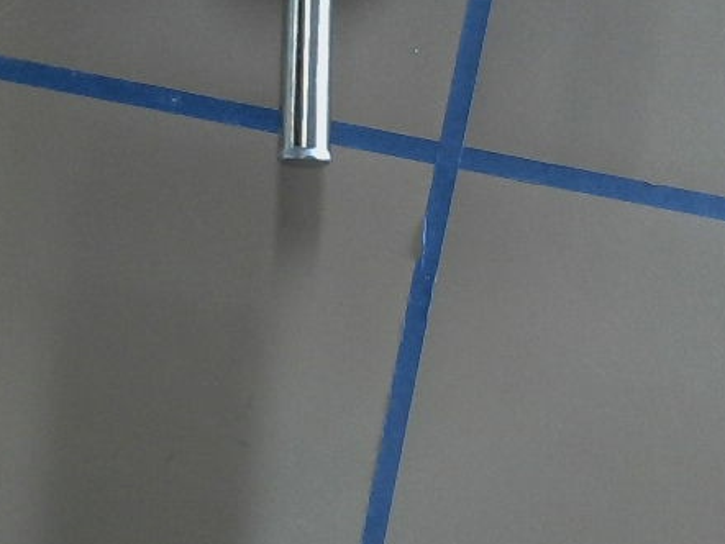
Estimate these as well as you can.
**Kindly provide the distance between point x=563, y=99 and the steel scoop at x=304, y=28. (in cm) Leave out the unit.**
12.0

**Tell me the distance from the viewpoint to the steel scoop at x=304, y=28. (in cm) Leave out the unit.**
26.7

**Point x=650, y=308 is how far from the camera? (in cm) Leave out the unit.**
32.7

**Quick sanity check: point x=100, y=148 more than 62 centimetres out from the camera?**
no

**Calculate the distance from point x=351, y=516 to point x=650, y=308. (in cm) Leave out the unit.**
15.7

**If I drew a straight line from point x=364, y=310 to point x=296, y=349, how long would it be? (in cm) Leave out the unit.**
3.4

